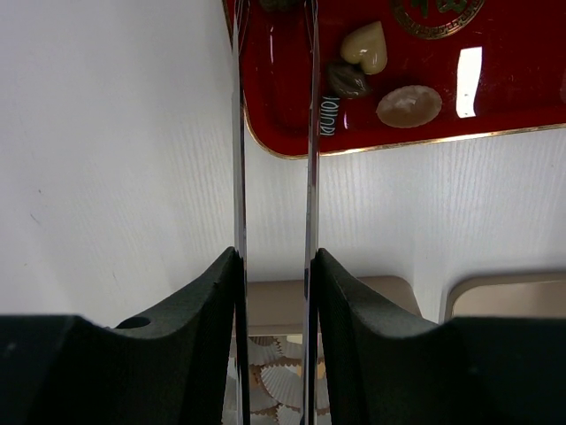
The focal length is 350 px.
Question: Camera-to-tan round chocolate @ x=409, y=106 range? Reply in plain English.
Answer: Its depth is about 205 mm.

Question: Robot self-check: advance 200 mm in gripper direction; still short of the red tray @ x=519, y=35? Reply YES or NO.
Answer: NO

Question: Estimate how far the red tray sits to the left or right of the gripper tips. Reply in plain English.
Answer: That's 141 mm to the right.

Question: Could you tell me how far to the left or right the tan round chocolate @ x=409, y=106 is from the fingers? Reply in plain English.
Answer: Something like 79 mm to the right.

